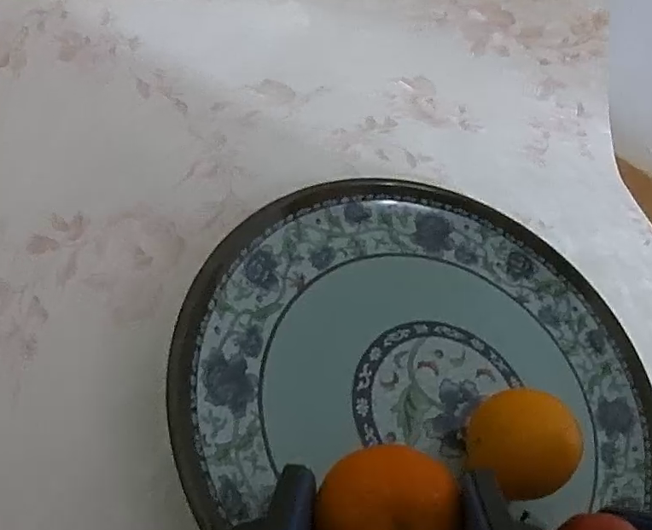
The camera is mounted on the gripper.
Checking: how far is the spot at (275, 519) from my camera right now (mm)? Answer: Around 97 mm.
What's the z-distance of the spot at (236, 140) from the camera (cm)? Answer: 21.8 cm, roughly.
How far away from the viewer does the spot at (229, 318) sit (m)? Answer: Depth: 0.150 m.
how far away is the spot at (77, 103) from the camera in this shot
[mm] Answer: 199 mm or so.
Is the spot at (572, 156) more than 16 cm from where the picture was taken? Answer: yes
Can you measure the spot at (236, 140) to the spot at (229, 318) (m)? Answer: Roughly 0.097 m.
